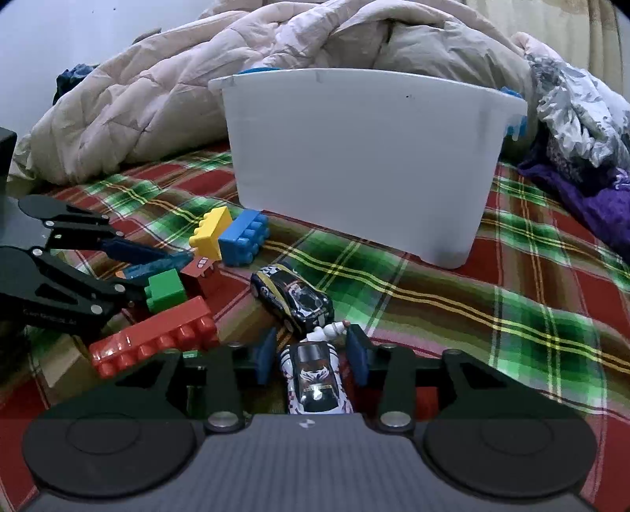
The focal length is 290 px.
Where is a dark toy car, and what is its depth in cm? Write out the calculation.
Pixel: (291, 297)
Endpoints: (275, 316), (308, 282)
Span in pixels = √((308 − 275)² + (316 − 282)²) = 47 px
Actual span ≈ 2.8 cm
Depth = focal length × actual span / span in pixels = 290 × 2.8 / 47 = 17.3 cm
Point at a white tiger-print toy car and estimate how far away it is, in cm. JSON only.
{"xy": [315, 378], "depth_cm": 11.0}
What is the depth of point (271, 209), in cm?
29.2
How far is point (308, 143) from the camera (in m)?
0.22
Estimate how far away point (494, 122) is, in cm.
14.1
